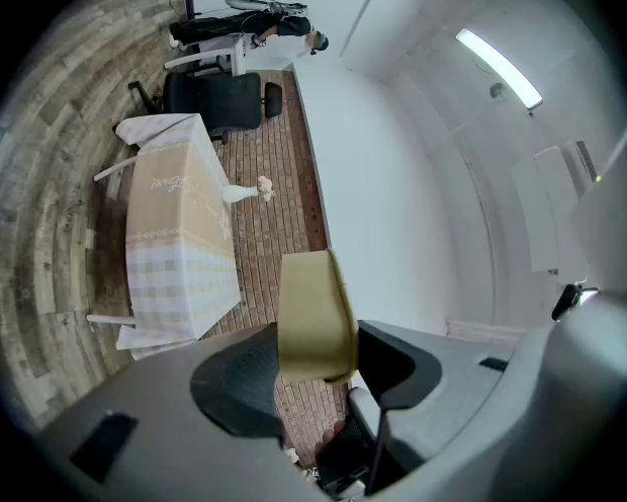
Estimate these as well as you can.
Which sits further from the lens, the surface at (432,329) or the surface at (211,310)? Reply in plain English.
Between the surface at (211,310) and the surface at (432,329), the object deeper in the scene is the surface at (432,329).
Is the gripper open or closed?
Closed around an object
What depth does the camera see the surface at (341,388) at? Give it in millimetres. A rough figure will do. Reply in plain English.
The surface at (341,388) lies at roughly 1164 mm from the camera.
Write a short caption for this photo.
A sideways wrist-camera view of a room with a cloth-covered table, an office chair and a person in the background.
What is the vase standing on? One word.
Table
From the camera's viewpoint, is the surface at (409,155) closer in than the yellow container near (312,309)? Answer yes or no.
No.
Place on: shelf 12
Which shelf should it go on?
Shelf 12
